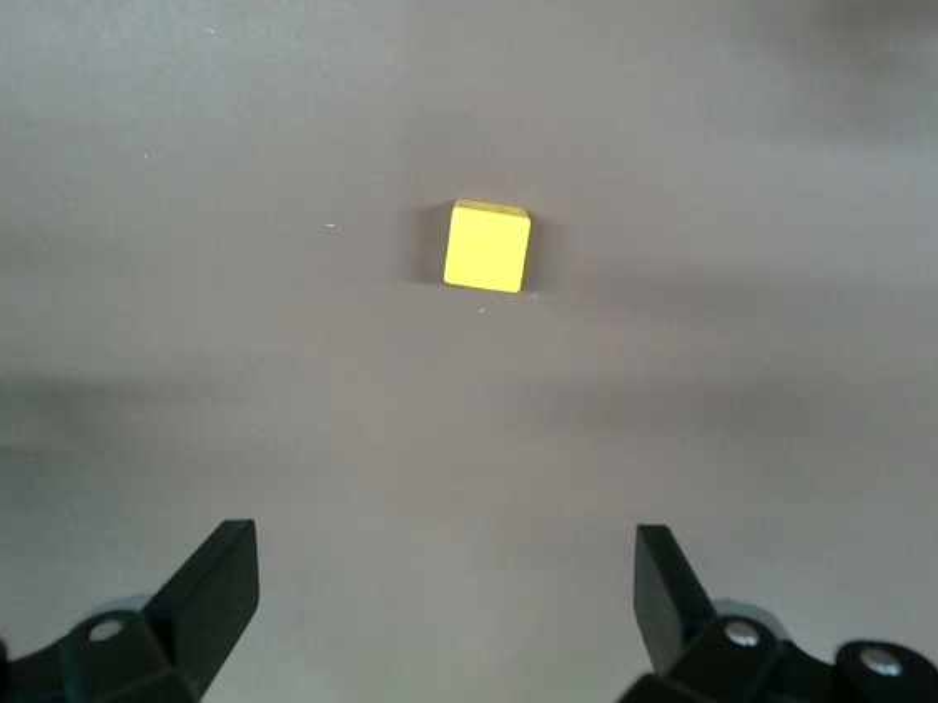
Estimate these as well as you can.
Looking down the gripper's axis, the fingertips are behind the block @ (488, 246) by 25.2 centimeters.
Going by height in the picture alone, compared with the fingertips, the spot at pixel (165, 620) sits lower.
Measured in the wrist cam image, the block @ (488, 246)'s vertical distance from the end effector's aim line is 6.9 centimeters up.
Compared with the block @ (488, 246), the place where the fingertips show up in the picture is lower.
